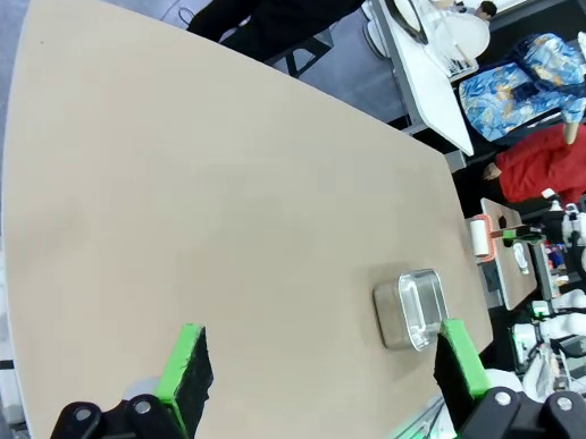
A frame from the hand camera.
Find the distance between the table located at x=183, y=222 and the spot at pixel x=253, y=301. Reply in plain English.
Straight line: 11.9 centimetres.
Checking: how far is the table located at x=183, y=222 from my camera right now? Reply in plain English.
The table located at x=183, y=222 sits about 41.4 centimetres away.
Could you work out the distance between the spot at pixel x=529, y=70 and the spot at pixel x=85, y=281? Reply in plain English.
Just about 202.2 centimetres.
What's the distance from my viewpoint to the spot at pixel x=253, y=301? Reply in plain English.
The depth is 45.5 centimetres.
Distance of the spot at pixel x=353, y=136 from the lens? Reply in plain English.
Approximately 76.4 centimetres.
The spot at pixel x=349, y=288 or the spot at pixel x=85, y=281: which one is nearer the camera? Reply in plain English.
That would be the spot at pixel x=85, y=281.
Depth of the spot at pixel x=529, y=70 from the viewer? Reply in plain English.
165.7 centimetres from the camera.
